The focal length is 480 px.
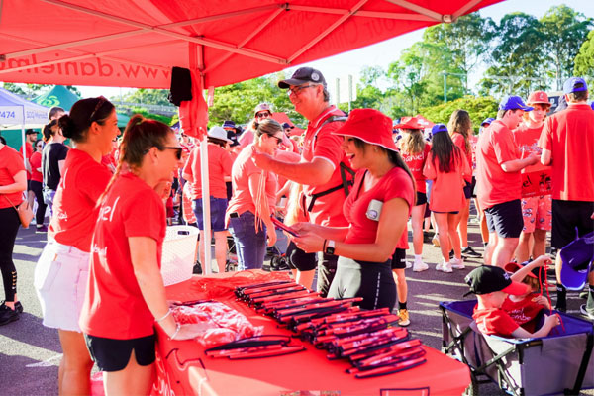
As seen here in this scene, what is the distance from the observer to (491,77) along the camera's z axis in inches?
2275

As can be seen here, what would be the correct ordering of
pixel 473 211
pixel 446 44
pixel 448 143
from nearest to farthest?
1. pixel 448 143
2. pixel 473 211
3. pixel 446 44

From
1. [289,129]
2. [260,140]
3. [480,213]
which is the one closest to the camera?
[260,140]

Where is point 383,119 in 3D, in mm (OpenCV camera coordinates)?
(417, -379, 2324)

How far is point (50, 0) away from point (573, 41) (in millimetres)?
70501

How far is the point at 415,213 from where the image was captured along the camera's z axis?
6707 mm

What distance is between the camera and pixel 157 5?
310 centimetres

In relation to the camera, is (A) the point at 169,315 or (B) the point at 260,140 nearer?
(A) the point at 169,315

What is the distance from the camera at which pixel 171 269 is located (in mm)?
2930

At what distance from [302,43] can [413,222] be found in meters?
3.58

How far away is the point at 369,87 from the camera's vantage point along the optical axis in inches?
2258

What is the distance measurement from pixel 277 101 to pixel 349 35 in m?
32.0

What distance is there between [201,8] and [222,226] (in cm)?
349

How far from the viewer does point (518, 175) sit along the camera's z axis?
201 inches

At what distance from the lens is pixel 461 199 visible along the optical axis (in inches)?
251

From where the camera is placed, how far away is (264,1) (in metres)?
3.14

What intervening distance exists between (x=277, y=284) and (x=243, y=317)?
525mm

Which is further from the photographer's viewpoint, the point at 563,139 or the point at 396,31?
the point at 563,139

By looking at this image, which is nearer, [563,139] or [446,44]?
[563,139]

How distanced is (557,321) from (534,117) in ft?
11.1

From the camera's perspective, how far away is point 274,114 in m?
10.8

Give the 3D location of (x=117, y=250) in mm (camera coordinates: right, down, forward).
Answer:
(-707, 208, 1896)

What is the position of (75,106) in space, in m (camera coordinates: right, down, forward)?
(-1.21, -0.50, 2.65)
